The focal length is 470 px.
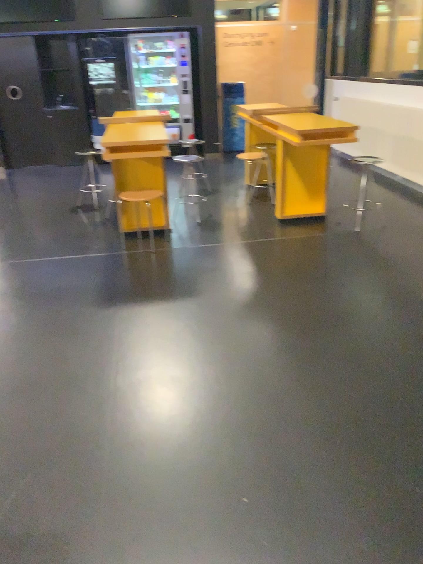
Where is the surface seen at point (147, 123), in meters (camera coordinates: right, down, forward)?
(-0.55, -1.34, 4.12)

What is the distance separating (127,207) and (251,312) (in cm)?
195

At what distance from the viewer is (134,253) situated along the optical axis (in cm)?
387

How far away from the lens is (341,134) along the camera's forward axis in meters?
3.71

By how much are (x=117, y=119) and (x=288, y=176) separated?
5.34 ft

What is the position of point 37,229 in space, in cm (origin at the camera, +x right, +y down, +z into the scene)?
(-169, -46, 459)

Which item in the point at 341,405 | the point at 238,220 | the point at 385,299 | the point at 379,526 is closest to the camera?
the point at 379,526

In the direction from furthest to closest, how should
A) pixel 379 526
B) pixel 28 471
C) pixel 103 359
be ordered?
pixel 103 359 > pixel 28 471 > pixel 379 526

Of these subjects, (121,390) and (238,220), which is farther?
(238,220)

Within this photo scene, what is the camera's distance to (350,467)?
176cm

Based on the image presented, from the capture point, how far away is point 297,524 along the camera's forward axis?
1.56 m

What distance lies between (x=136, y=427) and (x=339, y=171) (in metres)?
3.65

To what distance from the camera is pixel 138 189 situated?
13.6 feet

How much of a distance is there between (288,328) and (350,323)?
1.18ft

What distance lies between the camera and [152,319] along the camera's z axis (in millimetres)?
2867

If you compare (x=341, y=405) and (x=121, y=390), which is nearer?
(x=341, y=405)

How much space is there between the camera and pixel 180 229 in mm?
4371

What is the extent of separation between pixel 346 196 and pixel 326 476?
3360 mm

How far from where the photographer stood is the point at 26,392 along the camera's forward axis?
225 centimetres

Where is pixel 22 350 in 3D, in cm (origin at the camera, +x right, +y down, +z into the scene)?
(-105, 41, 260)

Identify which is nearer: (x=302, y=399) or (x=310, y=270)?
(x=302, y=399)

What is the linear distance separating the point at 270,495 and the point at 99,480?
2.10 feet

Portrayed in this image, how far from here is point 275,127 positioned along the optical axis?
4098mm
